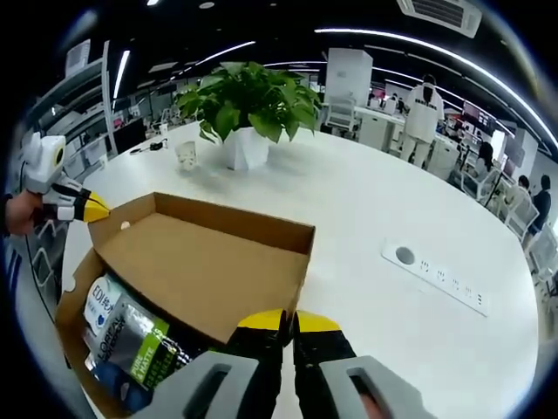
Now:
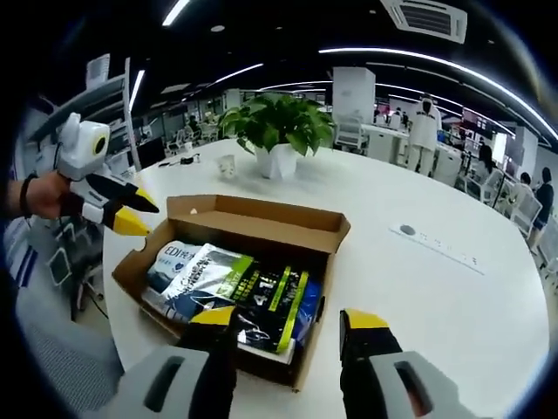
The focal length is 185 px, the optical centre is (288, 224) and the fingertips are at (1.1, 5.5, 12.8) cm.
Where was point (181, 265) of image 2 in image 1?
[102, 320]
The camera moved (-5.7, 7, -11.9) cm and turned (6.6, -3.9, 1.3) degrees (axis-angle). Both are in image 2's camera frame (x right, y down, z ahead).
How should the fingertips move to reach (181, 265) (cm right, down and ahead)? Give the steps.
Same point in image 1: (102, 320)
Lens distortion: too large to triangulate
Depth by eye ≈ 22.7 cm
Right of the camera ≈ -15.2 cm
Down from the camera ≈ 5.8 cm
Offset = (right, down, depth) − fingertips = (-15.2, 5.8, 22.7) − (1.1, 5.5, 12.8) = (-16.3, 0.3, 9.9) cm
Between the fingers? no
